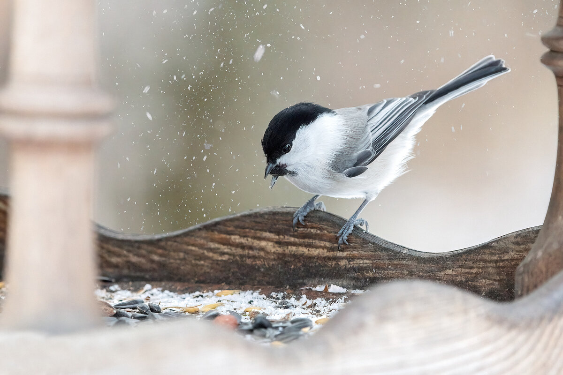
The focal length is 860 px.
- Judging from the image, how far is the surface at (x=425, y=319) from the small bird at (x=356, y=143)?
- 187 millimeters.
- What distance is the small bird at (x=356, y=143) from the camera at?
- 377 millimeters.
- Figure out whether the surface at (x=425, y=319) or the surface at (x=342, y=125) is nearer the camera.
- The surface at (x=425, y=319).
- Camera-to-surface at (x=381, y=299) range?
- 195 millimeters.
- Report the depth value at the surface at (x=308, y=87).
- 514 millimeters.
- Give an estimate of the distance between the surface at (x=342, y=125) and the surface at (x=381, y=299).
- 194 millimeters.
